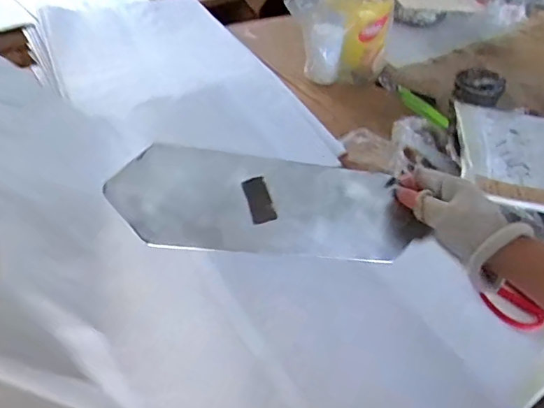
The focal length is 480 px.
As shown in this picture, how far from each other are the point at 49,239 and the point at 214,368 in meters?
0.213

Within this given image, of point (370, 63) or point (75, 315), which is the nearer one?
point (75, 315)

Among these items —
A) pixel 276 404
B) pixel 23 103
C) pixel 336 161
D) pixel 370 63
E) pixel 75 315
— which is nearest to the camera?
pixel 75 315

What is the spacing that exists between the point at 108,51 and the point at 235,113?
14.29 inches

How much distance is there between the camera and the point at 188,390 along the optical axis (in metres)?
0.466

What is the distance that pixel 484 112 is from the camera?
79.5 cm

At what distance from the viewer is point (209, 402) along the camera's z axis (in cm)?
46.5

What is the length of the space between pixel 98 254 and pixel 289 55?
68.3cm

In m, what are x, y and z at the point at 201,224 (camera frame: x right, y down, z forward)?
(-0.067, 0.020, 0.451)

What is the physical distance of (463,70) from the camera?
1.307 metres

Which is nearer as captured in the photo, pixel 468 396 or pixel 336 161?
pixel 468 396

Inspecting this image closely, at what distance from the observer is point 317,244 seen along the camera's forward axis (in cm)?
48.9

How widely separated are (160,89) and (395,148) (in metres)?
0.410

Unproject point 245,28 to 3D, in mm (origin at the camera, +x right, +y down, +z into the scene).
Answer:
(-64, -430, 1165)

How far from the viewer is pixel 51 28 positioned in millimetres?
915

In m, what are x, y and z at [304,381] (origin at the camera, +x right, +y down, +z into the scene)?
(0.034, 0.188, 0.503)

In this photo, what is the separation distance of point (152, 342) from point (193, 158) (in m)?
0.195

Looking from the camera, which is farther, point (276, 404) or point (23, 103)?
point (23, 103)

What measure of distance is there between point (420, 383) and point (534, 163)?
58.8cm

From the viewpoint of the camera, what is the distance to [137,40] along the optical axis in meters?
0.955

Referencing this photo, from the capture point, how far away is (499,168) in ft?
2.954

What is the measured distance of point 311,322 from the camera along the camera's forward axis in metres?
0.539

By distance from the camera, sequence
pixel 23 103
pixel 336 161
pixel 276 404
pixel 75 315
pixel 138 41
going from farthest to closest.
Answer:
1. pixel 138 41
2. pixel 336 161
3. pixel 23 103
4. pixel 276 404
5. pixel 75 315
